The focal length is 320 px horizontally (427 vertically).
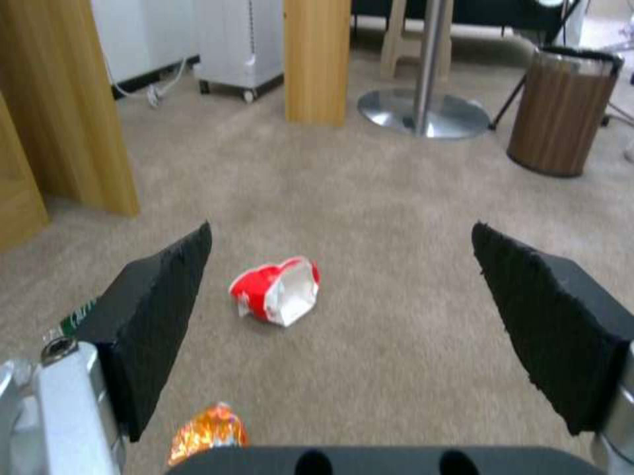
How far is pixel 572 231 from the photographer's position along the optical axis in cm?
76.7

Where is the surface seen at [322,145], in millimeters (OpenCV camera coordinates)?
(18, -225, 1109)

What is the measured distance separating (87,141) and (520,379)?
924 mm

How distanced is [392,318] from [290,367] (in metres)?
0.194

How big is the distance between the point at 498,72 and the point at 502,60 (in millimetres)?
361

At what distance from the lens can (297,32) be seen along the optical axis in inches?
44.99

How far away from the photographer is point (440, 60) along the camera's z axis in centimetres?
175.7

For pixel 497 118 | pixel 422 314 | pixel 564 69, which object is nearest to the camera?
pixel 422 314

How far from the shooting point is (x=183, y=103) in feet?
4.647

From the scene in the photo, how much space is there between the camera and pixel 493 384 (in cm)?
47.9

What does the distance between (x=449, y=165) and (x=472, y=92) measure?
2.759 ft

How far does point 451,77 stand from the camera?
1.867 meters

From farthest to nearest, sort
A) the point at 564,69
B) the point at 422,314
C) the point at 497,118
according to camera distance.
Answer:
the point at 497,118 > the point at 564,69 > the point at 422,314

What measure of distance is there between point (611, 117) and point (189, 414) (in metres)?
1.820

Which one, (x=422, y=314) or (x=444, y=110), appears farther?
(x=444, y=110)

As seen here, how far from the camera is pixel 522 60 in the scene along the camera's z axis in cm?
229.6

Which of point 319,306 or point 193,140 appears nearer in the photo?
point 319,306

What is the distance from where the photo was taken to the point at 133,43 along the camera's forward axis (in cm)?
149.6

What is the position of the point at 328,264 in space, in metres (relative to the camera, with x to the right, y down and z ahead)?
(0.023, 0.052, 0.669)

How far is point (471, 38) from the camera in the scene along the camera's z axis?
290.0cm

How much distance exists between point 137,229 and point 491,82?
189.3 cm

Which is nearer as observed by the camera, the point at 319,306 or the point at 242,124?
the point at 319,306

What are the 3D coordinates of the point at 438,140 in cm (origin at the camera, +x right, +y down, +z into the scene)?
(44.3, -25.2, 117.0)
